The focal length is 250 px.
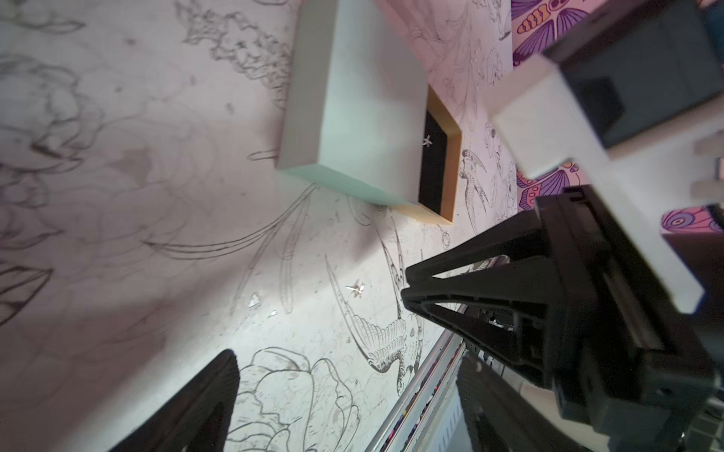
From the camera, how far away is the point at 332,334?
0.571 ft

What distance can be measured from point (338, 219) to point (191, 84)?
0.342 ft

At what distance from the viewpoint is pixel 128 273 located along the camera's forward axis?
98 mm

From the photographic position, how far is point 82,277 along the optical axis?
0.089 m

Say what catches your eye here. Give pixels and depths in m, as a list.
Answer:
- jewelry box (352, 106): 0.131 m

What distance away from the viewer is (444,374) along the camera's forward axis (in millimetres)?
301

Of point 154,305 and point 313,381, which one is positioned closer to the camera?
point 154,305

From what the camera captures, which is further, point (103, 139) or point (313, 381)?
point (313, 381)

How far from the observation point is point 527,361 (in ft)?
0.420

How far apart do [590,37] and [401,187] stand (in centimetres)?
10.5

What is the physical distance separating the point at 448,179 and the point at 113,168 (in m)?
0.240

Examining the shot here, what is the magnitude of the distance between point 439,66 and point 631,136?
0.252m

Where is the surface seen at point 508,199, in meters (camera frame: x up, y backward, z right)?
(0.045, -0.521, 0.328)

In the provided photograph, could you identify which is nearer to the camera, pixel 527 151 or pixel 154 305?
pixel 527 151

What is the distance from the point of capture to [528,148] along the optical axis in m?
0.082

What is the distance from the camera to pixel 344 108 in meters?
0.127

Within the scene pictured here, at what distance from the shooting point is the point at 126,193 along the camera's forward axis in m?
0.097

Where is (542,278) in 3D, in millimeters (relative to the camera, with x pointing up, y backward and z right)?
(-23, -109, 83)
